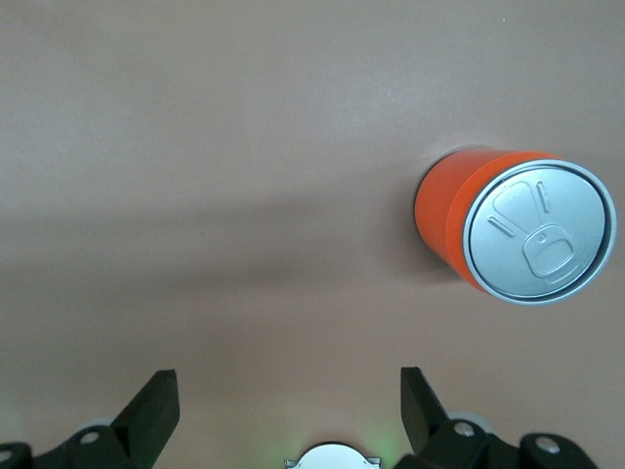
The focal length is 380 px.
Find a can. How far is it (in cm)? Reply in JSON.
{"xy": [521, 222], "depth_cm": 41.2}
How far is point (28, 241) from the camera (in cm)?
65.2
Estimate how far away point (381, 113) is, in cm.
58.0
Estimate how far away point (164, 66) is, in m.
0.578
